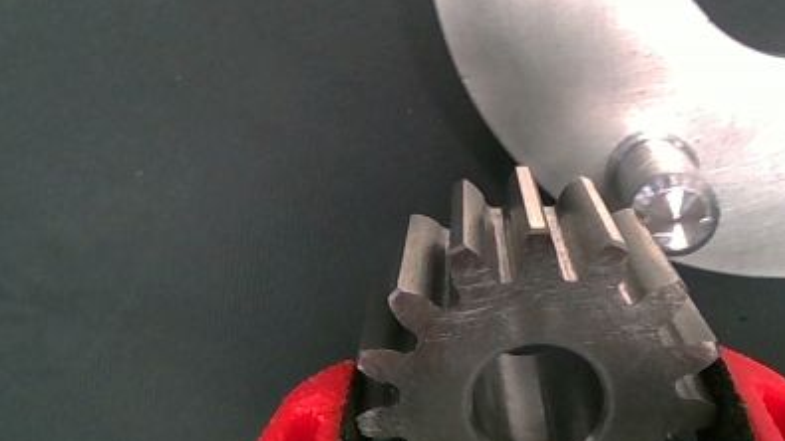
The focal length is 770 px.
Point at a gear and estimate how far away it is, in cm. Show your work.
Position in the image: (543, 310)
Edges: (390, 307), (702, 425)
Size in the image = √((702 - 390)² + (425 - 307)²) = 334 px
Actual size ≈ 3.7 cm
Depth = focal length · actual size / size in the image = 770 · 3.7 / 334 = 8.5 cm
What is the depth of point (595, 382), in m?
0.087
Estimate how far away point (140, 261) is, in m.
0.169
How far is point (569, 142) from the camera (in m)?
0.146
